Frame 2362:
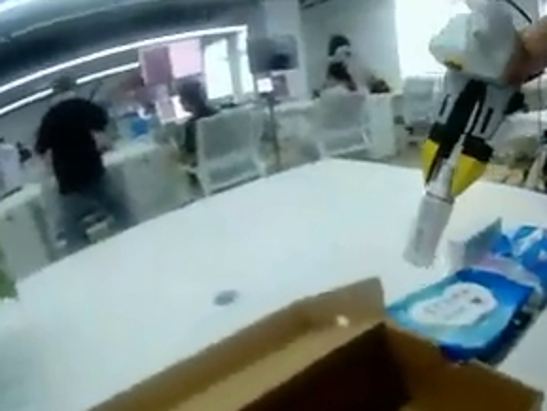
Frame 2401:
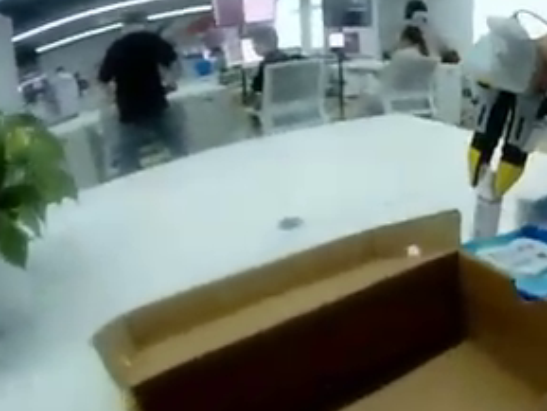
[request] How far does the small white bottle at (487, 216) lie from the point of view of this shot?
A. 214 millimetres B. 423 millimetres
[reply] B
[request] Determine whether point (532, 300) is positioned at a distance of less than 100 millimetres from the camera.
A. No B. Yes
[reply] A
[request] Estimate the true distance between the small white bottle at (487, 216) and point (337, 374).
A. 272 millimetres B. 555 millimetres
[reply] A
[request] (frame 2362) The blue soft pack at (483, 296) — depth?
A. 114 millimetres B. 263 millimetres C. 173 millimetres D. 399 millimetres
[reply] D
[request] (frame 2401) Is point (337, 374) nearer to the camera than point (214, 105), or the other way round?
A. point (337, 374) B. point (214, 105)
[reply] A
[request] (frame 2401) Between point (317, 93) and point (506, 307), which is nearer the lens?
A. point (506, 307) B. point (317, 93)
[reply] A
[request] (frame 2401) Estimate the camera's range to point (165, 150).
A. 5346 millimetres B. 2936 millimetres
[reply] B
